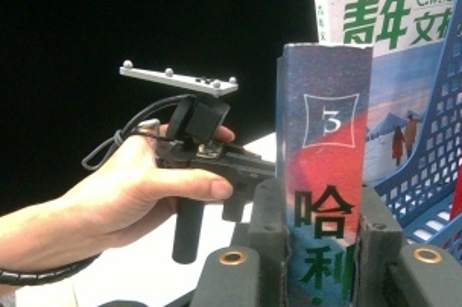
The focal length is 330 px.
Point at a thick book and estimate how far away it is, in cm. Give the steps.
Location: (315, 151)
Edges: (286, 203), (359, 206)
Span in pixels = √((359 - 286)² + (206 - 203)²) = 73 px
Real span ≈ 1.7 cm
Depth = focal length × real span / span in pixels = 330 × 1.7 / 73 = 7.7 cm
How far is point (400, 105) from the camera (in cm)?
39.0
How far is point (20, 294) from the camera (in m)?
0.402
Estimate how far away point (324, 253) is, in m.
0.081
